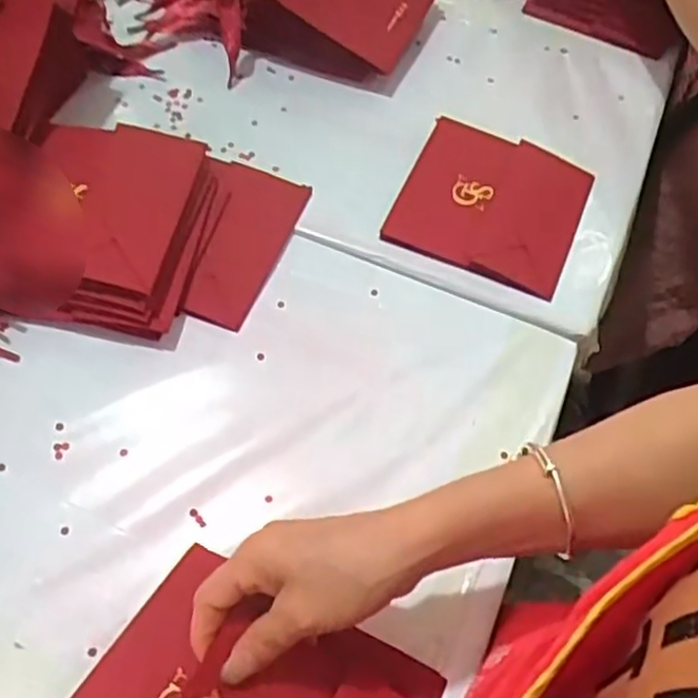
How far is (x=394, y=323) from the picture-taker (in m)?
0.55

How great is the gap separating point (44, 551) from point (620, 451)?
339 mm

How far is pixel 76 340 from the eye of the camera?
20.48 inches

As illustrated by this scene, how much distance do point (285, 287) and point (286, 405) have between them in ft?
0.33

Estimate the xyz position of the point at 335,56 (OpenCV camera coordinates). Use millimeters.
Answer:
(-12, -257, 642)

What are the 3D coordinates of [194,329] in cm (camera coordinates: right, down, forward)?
(-11.2, -1.4, 52.8)

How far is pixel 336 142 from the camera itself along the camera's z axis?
615 millimetres

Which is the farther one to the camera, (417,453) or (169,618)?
(417,453)

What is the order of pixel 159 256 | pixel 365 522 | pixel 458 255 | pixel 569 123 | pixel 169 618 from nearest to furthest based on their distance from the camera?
pixel 365 522
pixel 169 618
pixel 159 256
pixel 458 255
pixel 569 123

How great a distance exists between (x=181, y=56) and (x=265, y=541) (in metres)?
0.48

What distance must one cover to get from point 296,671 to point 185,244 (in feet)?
0.99

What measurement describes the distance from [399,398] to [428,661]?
0.17 m

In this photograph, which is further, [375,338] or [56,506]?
[375,338]

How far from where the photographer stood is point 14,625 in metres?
0.42

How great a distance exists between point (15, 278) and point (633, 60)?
1.935 ft

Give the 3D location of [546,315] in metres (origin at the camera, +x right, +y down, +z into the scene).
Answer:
(0.149, -0.025, 0.551)

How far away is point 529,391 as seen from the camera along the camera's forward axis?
1.706 ft

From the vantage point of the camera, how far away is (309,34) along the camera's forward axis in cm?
63.9

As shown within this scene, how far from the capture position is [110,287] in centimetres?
49.9

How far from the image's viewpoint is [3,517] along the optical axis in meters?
0.46

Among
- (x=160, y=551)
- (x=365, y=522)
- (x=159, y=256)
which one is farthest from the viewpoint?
(x=159, y=256)

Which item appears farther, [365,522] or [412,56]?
[412,56]

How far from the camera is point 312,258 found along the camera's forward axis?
57.0cm
